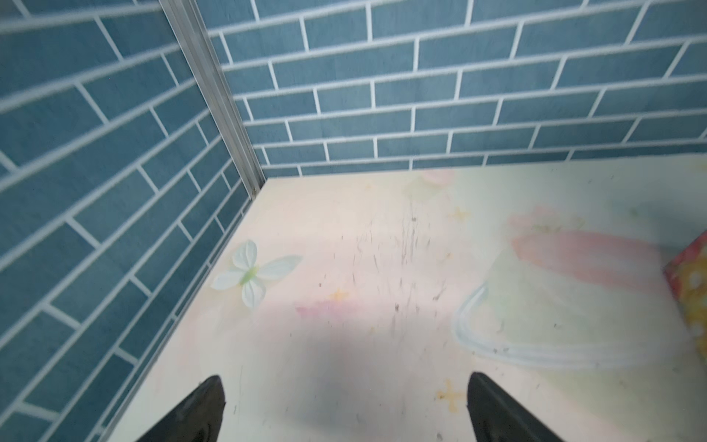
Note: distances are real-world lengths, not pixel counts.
[INFO] line length pixel (54,36) to pixel (150,93): 3.6 inches
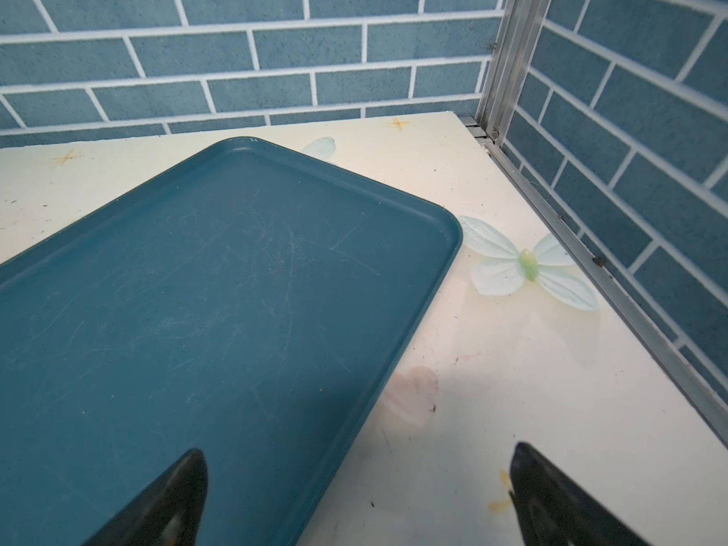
[INFO] line length pixel (714,489) to pixel (459,384): 4.9 inches
